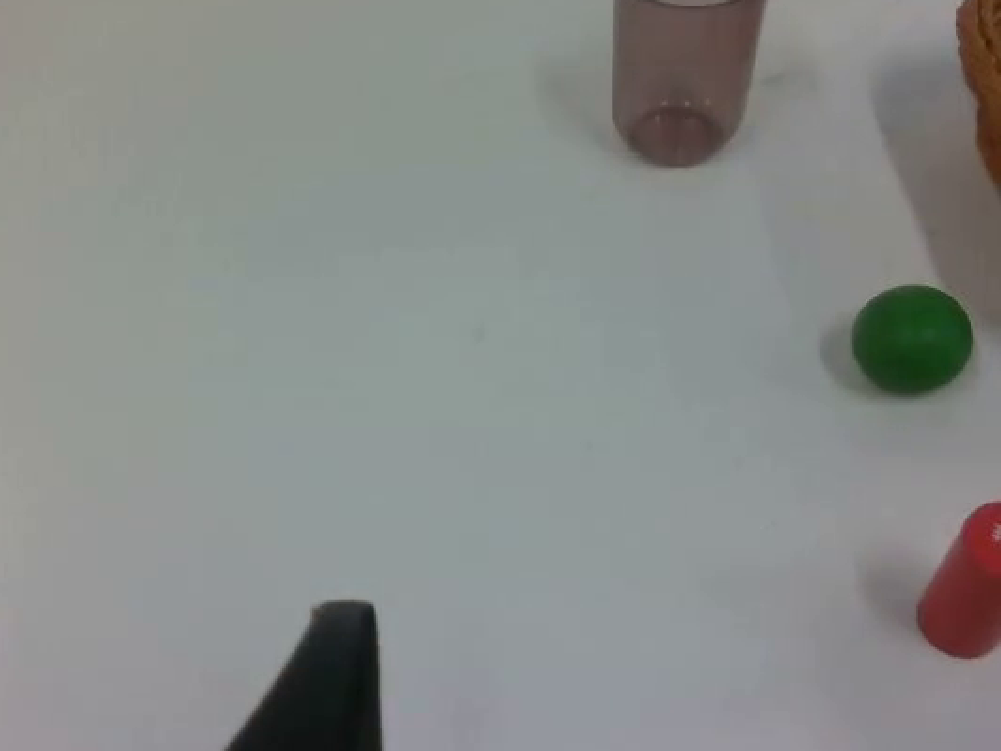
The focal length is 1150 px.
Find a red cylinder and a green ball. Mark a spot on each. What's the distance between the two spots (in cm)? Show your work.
Red cylinder: pixel (960, 601), depth ≈ 37.6 cm
Green ball: pixel (911, 337), depth ≈ 45.1 cm
Gap in the image plane ≈ 8.8 cm
Depth gap = 45.1 − 37.6 = 7.5 cm
Straight-line distance = √(gap in the image plane² + depth gap²) = √(8.8² + 7.5²) = 11.6 cm
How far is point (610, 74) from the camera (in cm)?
63.2
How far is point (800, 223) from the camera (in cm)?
54.4
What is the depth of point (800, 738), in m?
0.388
